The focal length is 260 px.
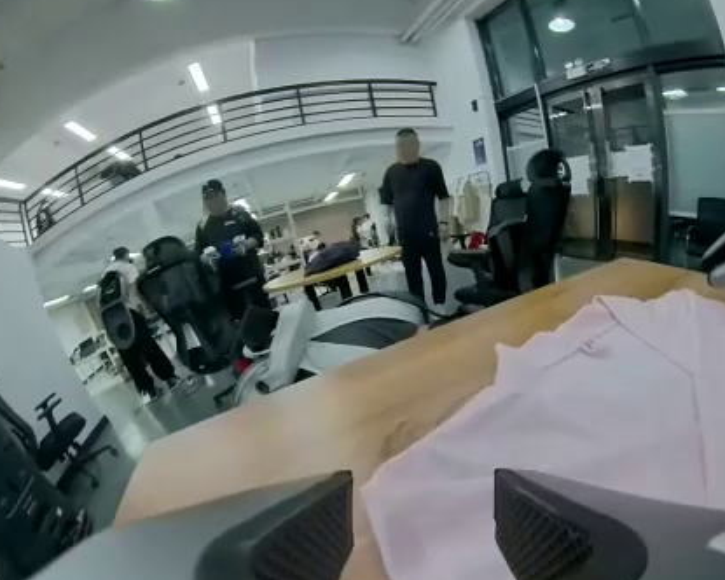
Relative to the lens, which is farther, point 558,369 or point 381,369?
point 381,369

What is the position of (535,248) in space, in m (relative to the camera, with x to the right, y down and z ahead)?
(0.816, -0.232, 1.116)

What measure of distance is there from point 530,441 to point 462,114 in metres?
5.727

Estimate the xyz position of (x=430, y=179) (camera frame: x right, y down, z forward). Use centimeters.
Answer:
(49.2, -87.0, 197.4)

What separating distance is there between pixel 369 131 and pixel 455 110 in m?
1.695

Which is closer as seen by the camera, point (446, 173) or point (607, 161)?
point (607, 161)

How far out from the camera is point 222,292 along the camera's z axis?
164.8 centimetres

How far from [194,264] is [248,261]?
46.5cm

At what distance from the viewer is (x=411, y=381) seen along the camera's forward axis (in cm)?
26.2

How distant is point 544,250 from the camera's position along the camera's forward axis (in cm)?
112.0

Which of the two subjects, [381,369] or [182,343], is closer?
[381,369]

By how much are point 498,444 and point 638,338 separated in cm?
21.6

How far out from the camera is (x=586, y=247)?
307.3 cm

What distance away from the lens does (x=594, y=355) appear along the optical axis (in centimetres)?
19.1

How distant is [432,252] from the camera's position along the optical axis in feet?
6.858

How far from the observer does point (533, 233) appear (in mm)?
1076

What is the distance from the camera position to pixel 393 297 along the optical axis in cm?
61.8

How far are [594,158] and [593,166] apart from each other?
123 millimetres

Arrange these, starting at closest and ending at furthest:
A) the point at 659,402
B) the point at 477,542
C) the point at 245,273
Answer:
the point at 477,542 < the point at 659,402 < the point at 245,273

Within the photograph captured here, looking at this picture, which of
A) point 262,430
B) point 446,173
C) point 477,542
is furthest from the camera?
point 446,173

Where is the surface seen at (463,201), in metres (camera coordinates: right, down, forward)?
(1.789, -1.685, 4.627)

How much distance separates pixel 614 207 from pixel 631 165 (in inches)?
23.86

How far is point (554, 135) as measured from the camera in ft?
10.254
